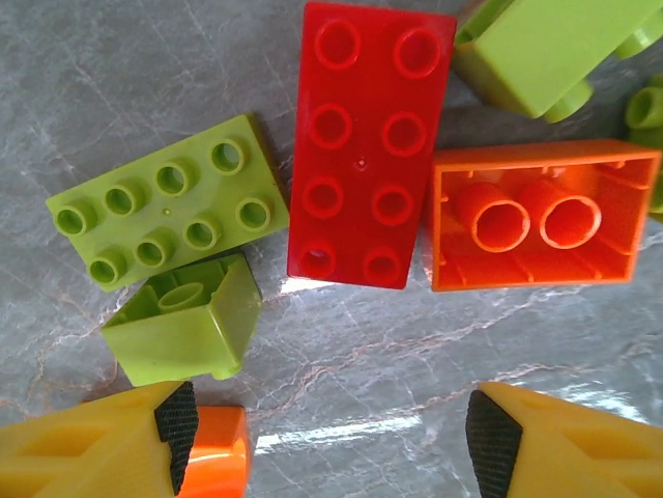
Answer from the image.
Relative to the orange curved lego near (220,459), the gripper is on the right.
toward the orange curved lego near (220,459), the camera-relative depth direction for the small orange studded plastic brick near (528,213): farther
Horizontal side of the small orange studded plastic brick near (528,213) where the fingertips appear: left
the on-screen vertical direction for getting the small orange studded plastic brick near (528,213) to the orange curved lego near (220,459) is down
